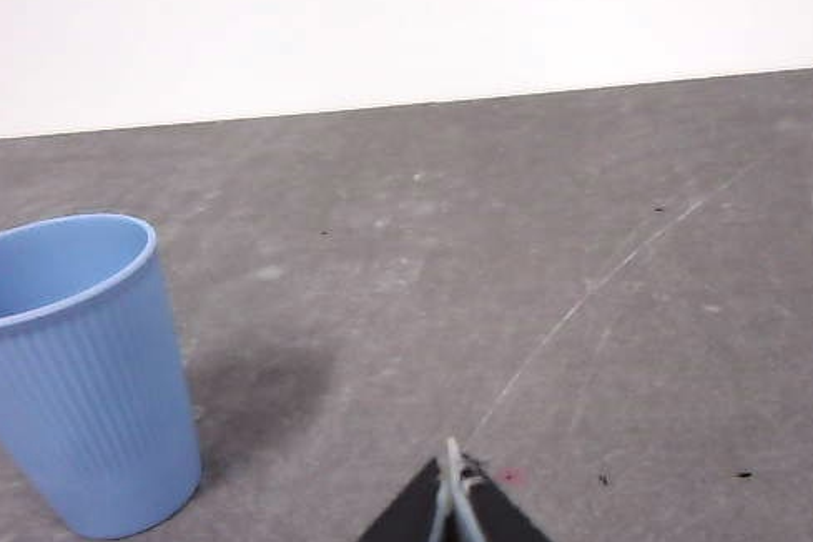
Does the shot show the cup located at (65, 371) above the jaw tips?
Yes.

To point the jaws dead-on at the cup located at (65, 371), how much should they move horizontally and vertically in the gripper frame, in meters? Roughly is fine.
Move 0.12 meters left and 0.03 meters down.

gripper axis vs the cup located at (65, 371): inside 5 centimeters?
No

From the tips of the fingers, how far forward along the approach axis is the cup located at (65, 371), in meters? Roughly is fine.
Estimated 0.11 meters.

